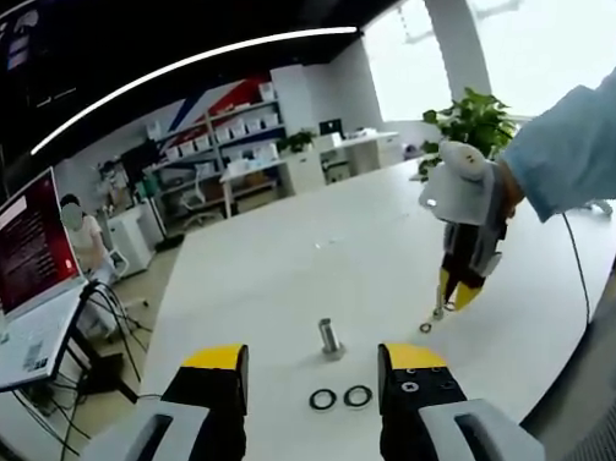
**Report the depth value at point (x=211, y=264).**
Roughly 75.3 centimetres.

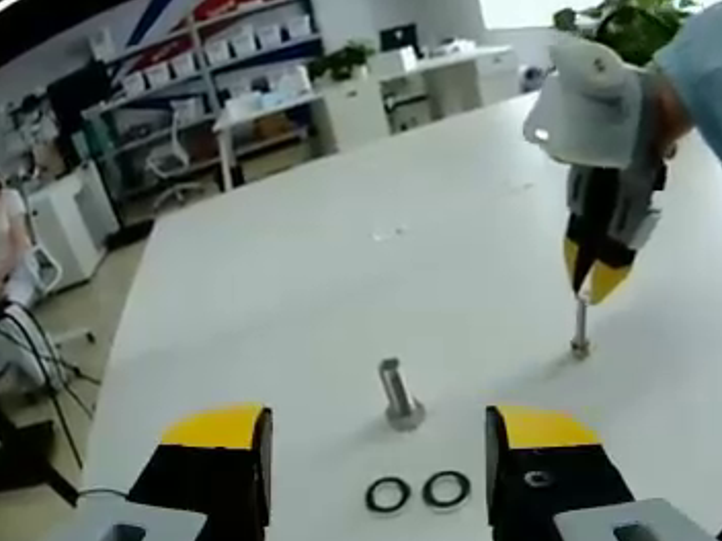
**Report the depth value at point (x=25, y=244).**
Roughly 174.3 centimetres.

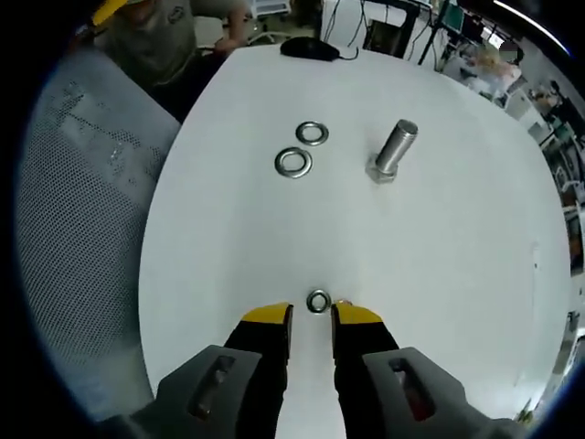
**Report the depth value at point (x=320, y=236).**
Roughly 15.9 centimetres.

